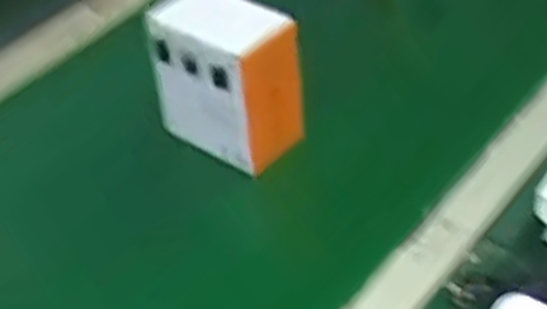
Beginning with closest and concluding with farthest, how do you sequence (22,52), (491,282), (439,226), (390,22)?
(491,282) < (439,226) < (22,52) < (390,22)

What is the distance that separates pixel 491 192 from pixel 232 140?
206mm

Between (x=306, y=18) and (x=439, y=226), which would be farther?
(x=306, y=18)

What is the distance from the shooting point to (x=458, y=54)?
1.11m

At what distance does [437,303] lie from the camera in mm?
617

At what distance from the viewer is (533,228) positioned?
62.7cm

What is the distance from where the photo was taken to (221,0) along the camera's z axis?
29.48 inches

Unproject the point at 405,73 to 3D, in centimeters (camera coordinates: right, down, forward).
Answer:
(16.0, -9.9, 114.0)

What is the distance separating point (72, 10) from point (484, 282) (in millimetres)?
525

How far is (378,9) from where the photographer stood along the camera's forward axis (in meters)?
1.06

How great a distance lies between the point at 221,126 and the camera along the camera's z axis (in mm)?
736

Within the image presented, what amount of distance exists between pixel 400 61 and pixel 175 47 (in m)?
0.46

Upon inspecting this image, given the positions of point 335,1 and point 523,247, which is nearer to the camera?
point 523,247

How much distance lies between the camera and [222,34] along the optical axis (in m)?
0.71

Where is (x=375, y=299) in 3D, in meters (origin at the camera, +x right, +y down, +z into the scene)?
(0.068, 0.096, 0.627)

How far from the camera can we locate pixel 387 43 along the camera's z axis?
1.10 m

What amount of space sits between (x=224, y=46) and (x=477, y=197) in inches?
8.42

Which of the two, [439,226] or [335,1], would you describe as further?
[335,1]

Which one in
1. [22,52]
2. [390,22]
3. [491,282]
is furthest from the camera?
[390,22]

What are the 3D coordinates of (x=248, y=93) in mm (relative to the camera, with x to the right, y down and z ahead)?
(-19, -46, 718)

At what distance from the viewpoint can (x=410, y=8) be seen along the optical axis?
104.2 cm

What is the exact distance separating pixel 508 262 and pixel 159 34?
1.022 feet

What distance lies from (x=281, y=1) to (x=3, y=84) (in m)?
0.39
